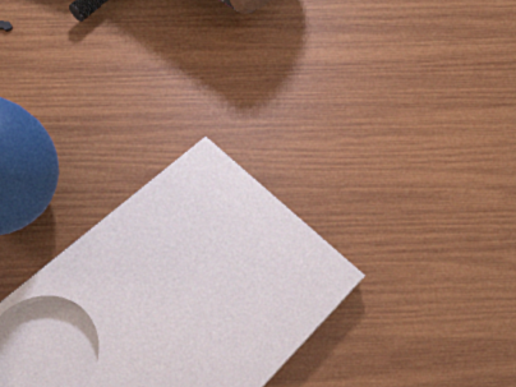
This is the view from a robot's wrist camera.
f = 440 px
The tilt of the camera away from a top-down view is 28 degrees.
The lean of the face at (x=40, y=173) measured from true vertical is 13 degrees.
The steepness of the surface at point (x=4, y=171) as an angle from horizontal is 52 degrees.
